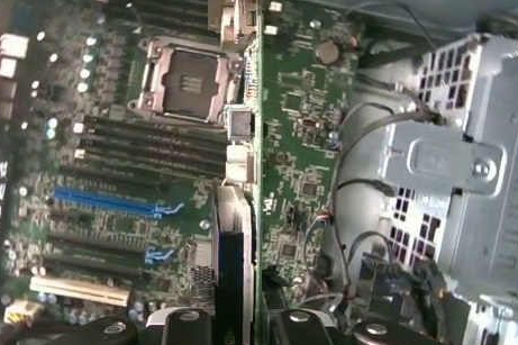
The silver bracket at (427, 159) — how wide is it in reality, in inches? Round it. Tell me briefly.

Around 2 inches across.

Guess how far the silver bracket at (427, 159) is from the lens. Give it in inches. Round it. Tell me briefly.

Roughly 13 inches from the viewpoint.

